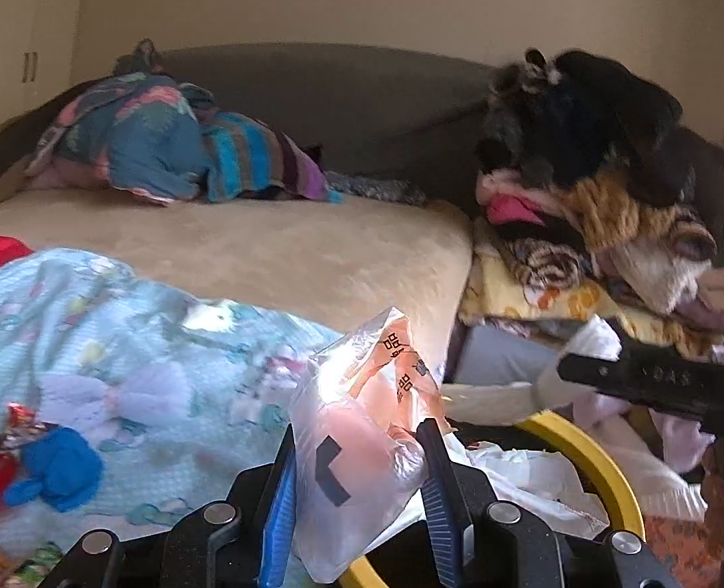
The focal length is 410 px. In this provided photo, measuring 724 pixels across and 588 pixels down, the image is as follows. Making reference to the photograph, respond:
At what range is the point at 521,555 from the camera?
0.06 metres

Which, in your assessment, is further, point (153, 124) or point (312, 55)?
point (312, 55)

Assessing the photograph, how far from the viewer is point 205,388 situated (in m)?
0.34

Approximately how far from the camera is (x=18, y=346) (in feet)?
1.09

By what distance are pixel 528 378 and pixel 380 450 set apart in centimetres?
99.2

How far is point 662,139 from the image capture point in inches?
26.62

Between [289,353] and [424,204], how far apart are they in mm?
1135

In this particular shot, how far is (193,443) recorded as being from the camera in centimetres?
28.4

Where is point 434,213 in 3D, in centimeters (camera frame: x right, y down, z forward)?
(23.2, -26.0, 129.0)

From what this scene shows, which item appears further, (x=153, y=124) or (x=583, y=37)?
(x=583, y=37)

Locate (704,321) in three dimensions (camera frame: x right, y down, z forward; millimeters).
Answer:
(877, 38, 778)

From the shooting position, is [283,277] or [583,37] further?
[583,37]

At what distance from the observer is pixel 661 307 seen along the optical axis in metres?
0.80

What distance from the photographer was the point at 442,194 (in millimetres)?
1526

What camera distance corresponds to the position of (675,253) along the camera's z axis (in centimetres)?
76.7

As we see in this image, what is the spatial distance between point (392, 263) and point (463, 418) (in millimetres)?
529

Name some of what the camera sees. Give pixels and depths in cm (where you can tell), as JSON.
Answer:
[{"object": "crumpled clear plastic bag", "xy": [362, 441]}, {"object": "yellow-rimmed bin", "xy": [588, 449], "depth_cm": 32.5}, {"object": "light-blue quilt", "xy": [21, 329], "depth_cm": 36.1}]

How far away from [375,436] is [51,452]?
0.822 ft
